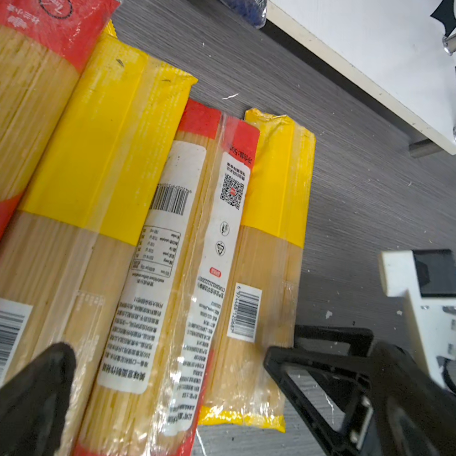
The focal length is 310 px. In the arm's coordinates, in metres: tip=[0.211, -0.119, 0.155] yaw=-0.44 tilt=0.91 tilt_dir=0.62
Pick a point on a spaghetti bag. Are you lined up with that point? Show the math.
Spaghetti bag: pixel (243, 399)
Where the gripper would land if lowered vertically: (113, 327)
Gap right in the picture ≈ 0.102 m
Gap up in the picture ≈ -0.054 m
Picture right, in the arm's axes = (cos(yaw), sin(yaw)) = (cos(-0.44), sin(-0.44)) = (0.905, -0.426)
Picture up, in the arm's axes = (-sin(yaw), cos(yaw)) = (0.426, 0.905)
Move = gap right × picture right + gap up × picture up = 0.102 × (0.905, -0.426) + (-0.054) × (0.426, 0.905) = (0.069, -0.092) m
Goal = tip + move = (0.211, -0.119) + (0.069, -0.092) = (0.280, -0.211) m
Distance to move = √(0.069² + (-0.092)²) = 0.115 m
Lined up (within 0.02 m)? 0.115 ≥ 0.02, so no
